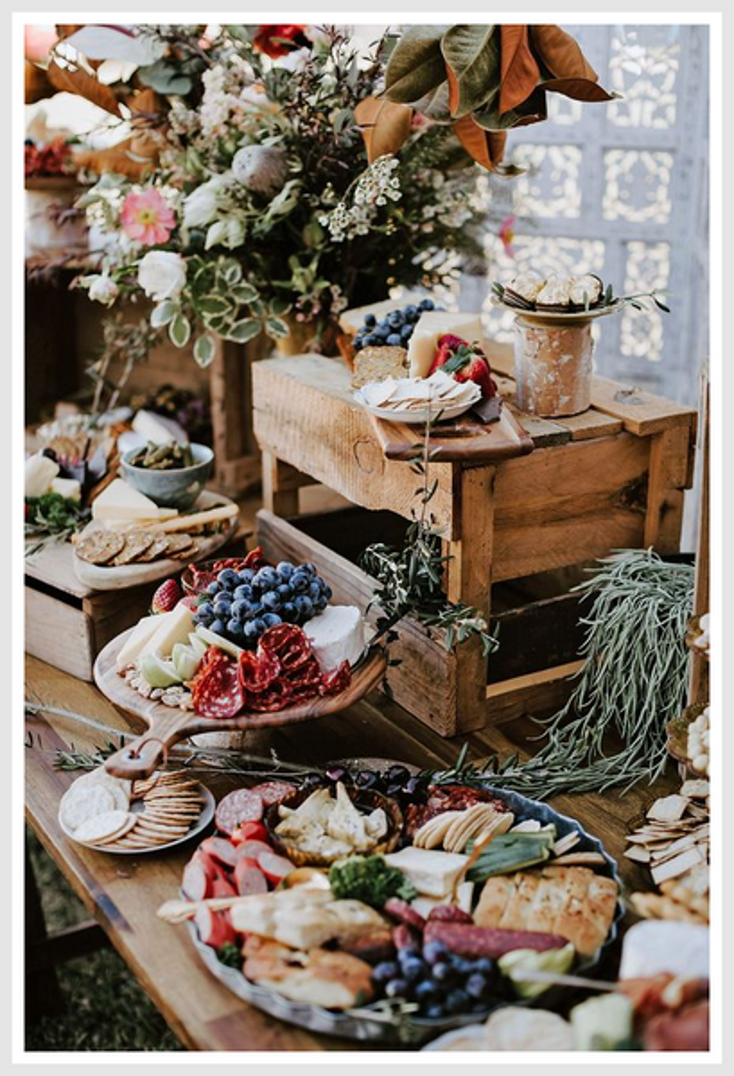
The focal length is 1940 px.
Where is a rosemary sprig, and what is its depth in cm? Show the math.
Pixel: (422, 569)
Edge pixels: (429, 404), (445, 648)
Size in the image = sqrt((445 - 429)^2 + (648 - 404)^2) = 245 px
Real size ≈ 25.9 cm
Distance = focal length * real size / size in the image = 1940 * 25.9 / 245 = 205.1 cm
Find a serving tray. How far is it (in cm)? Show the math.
Pixel: (413, 1024)
Edge pixels: (277, 1017), (618, 870)
Size in the image = sqrt((618 - 277)^2 + (1017 - 870)^2) = 371 px
Real size ≈ 31.8 cm
Distance = focal length * real size / size in the image = 1940 * 31.8 / 371 = 166.3 cm
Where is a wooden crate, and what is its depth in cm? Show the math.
Pixel: (483, 506)
Edge pixels: (264, 474), (677, 535)
Size in the image = sqrt((677 - 264)^2 + (535 - 474)^2) = 417 px
Real size ≈ 46.5 cm
Distance = focal length * real size / size in the image = 1940 * 46.5 / 417 = 216.3 cm
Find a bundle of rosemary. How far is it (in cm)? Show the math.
Pixel: (616, 684)
Edge pixels: (566, 791), (672, 564)
Size in the image = sqrt((672 - 566)^2 + (791 - 564)^2) = 251 px
Real size ≈ 26.8 cm
Distance = focal length * real size / size in the image = 1940 * 26.8 / 251 = 207.1 cm
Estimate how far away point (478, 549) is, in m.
2.074
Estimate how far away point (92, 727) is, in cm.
215.4
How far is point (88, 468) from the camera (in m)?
2.494
